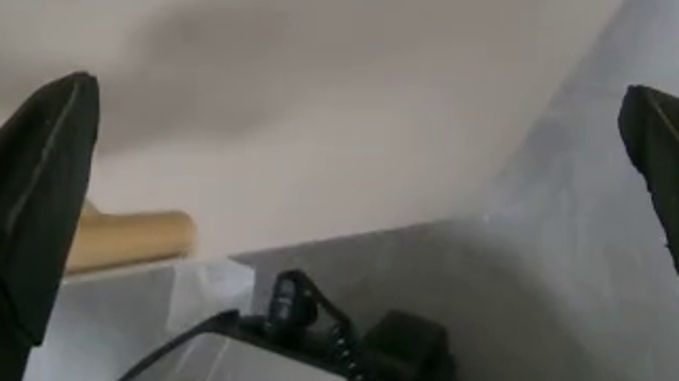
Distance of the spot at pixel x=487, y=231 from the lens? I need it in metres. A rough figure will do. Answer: Around 0.74 metres.
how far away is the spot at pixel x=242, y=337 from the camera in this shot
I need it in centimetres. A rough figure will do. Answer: That's 55 centimetres.
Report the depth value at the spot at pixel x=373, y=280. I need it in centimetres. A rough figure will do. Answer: Roughly 79 centimetres from the viewpoint.
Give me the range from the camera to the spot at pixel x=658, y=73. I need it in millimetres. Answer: It's roughly 654 millimetres from the lens.
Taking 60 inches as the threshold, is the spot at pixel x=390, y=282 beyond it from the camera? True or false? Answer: false
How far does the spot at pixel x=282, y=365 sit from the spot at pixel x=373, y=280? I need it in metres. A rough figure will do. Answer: My estimate is 0.28 metres.
